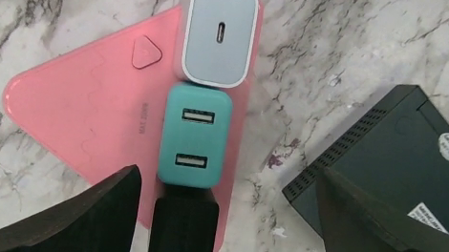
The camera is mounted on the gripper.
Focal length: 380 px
The along-axis distance from the fingertips to the teal USB charger located at [198, 112] works out to 0.018 m.
The white charger located at [219, 21] lies ahead of the gripper tips, along the gripper axis, by 0.046 m.
Relative to my fingers, the teal USB charger located at [198, 112] is on my left.
